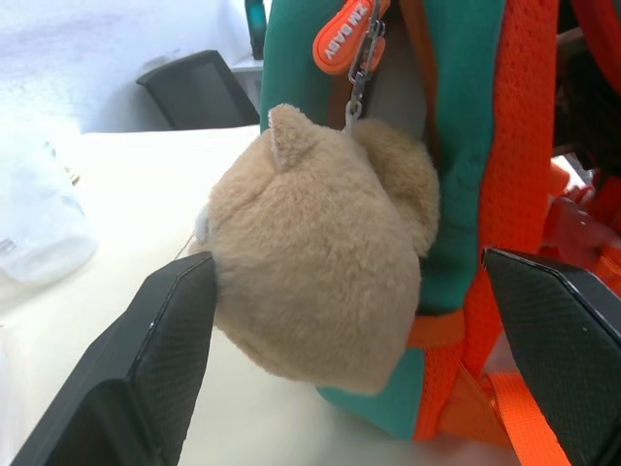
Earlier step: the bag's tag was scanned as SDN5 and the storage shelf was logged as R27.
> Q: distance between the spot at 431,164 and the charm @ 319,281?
About 4.8 centimeters
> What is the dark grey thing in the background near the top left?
A bin-like container or chair back
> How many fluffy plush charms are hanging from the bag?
One
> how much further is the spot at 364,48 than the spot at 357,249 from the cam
About 3.2 centimeters
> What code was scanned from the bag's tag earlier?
The bag's tag was scanned as SDN5.
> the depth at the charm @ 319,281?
About 9.0 centimeters
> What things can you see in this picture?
A fluffy tan plush charm, a green and orange bag with a zipper pull, a pale table, a dark grey bin-like object and clear plastic at the left.
